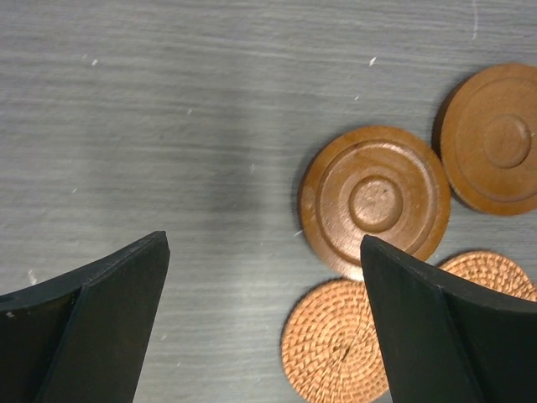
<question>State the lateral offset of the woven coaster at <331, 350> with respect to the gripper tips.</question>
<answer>1.9 in to the right to line up with the woven coaster at <331, 350>.</answer>
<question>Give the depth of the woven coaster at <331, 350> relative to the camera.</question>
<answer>Approximately 9.3 in.</answer>
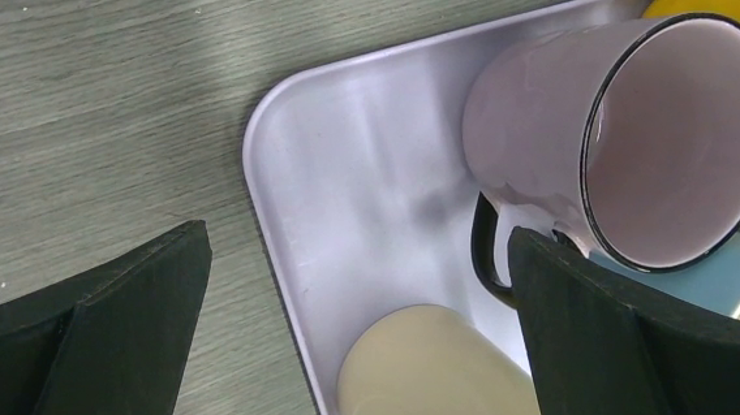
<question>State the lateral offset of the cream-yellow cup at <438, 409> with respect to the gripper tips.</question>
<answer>1.1 in to the right to line up with the cream-yellow cup at <438, 409>.</answer>
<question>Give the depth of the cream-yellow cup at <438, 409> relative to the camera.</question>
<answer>Approximately 7.1 in.</answer>
